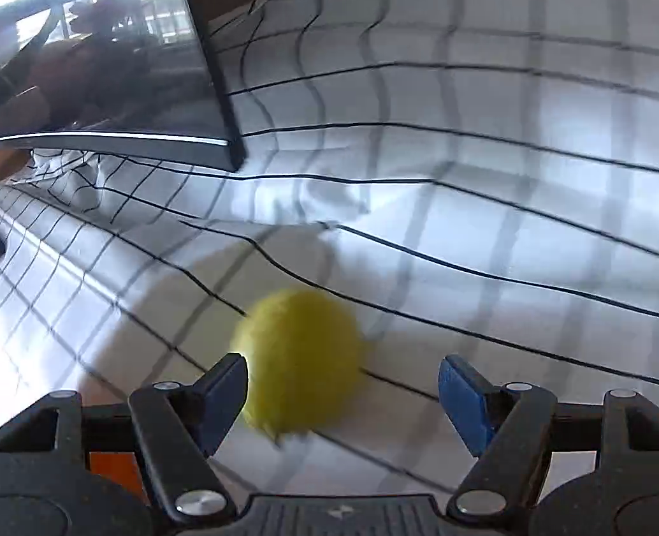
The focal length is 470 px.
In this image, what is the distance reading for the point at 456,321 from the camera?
0.23 meters

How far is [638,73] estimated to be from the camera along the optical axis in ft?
0.61

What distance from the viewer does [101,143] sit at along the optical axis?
0.31 m

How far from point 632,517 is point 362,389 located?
18.1cm

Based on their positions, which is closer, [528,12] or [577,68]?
[577,68]

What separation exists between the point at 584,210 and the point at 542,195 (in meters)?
0.02

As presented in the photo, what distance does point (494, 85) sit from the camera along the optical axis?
0.21m

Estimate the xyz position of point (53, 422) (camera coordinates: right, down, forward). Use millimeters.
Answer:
(-53, 30, 76)

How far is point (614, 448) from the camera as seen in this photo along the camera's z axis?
0.06 meters

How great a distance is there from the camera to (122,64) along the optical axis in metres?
0.23

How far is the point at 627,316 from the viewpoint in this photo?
201 millimetres

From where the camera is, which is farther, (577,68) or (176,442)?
(577,68)

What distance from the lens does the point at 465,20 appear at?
0.787 feet

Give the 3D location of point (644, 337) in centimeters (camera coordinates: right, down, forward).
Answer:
(15.1, 3.5, 19.1)

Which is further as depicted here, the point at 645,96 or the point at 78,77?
the point at 78,77

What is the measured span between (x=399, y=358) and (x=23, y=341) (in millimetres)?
248

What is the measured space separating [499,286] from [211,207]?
22.8 cm

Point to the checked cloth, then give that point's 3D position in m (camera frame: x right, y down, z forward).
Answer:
(591, 140), at (0.121, -0.058, 0.190)

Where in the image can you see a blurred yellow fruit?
[301,364]
